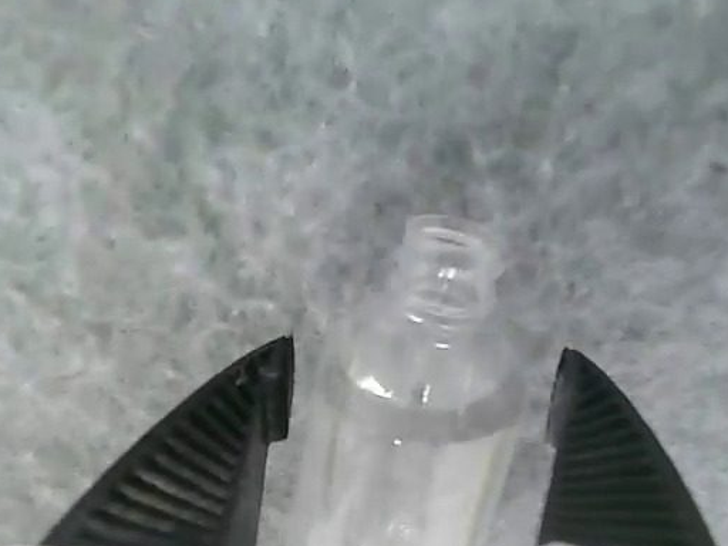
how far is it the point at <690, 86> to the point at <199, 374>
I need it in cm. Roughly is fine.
12 cm.
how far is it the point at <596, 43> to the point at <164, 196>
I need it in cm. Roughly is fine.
9 cm.
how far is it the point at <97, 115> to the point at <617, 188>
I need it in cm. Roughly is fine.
11 cm.
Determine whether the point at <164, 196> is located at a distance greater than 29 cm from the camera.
No.
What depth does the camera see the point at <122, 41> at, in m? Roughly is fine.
0.12 m.
